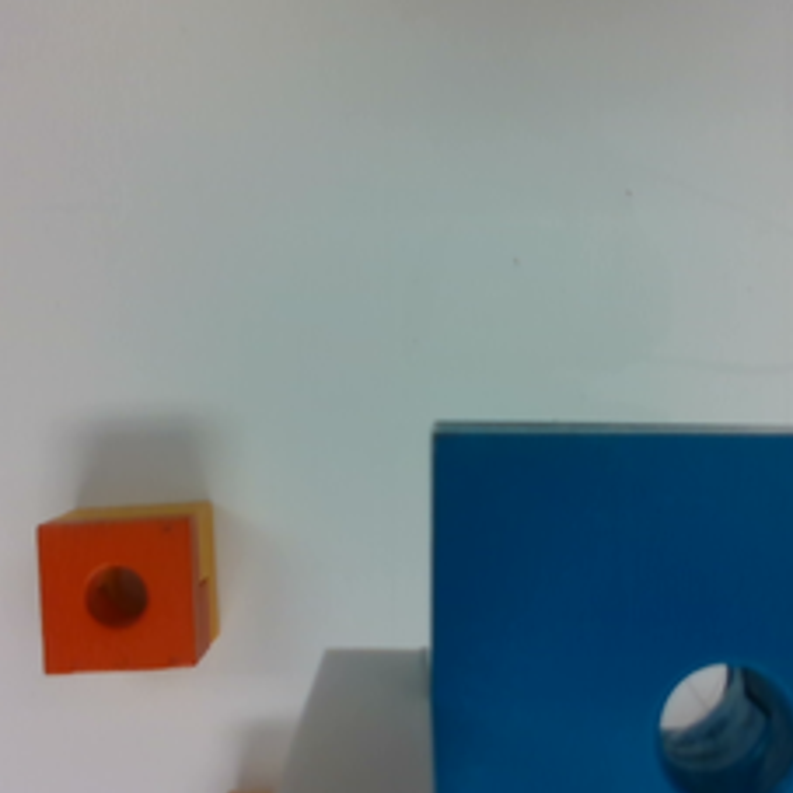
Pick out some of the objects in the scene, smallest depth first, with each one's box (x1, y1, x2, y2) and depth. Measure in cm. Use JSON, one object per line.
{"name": "orange block with hole", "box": [38, 503, 220, 674], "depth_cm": 29.9}
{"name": "yellow block", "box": [56, 500, 220, 639], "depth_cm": 29.9}

